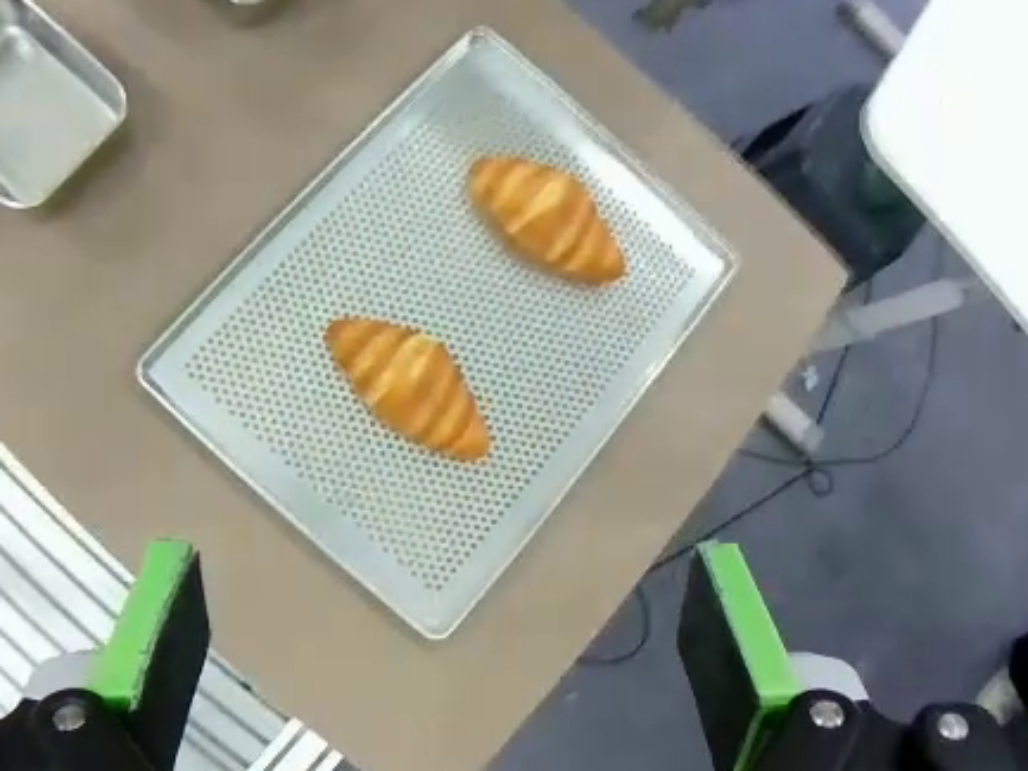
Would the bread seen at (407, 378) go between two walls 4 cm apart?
no

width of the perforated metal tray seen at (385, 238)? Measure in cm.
approximately 41.0 cm

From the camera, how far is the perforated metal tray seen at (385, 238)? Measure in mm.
approximately 670 mm

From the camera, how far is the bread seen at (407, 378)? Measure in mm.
approximately 605 mm

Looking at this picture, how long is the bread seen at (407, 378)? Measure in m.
approximately 0.121 m

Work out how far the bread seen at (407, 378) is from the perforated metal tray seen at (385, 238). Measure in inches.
approximately 4.9 in

